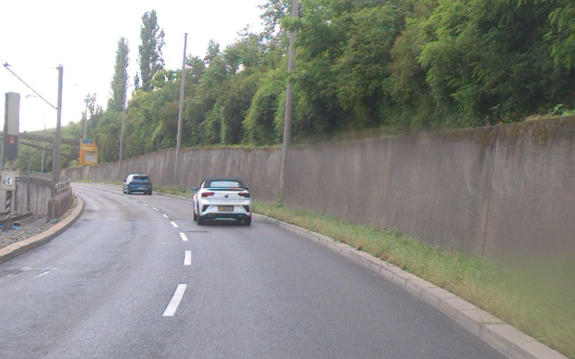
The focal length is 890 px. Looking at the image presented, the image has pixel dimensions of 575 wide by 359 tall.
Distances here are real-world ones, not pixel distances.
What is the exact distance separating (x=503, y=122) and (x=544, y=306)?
8375 mm

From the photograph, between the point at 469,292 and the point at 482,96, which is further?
the point at 482,96

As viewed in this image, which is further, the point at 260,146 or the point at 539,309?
the point at 260,146

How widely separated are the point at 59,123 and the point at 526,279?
94.8ft

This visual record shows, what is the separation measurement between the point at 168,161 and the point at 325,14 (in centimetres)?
4402

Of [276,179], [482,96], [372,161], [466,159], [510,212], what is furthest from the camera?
[276,179]

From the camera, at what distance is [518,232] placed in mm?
12709

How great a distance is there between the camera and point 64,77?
3750 centimetres

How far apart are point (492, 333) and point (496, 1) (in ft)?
32.5

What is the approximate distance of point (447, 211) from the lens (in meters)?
16.7

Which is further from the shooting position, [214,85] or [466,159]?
[214,85]

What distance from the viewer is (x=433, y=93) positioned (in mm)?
23247

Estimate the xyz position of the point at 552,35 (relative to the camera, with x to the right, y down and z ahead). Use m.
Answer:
(5.14, -2.66, 17.22)

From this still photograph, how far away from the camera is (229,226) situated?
28.1m

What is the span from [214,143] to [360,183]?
42636mm

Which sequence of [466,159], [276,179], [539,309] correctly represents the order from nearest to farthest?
1. [539,309]
2. [466,159]
3. [276,179]

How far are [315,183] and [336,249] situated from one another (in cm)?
1193

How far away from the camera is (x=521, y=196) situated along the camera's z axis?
12.9 m

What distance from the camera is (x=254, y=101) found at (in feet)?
149

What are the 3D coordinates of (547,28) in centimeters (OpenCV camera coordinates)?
(484, -268, 1651)

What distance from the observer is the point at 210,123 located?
62764 millimetres

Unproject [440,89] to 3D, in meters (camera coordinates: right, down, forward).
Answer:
(3.81, -2.15, 22.21)

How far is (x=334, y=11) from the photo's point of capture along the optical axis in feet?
112
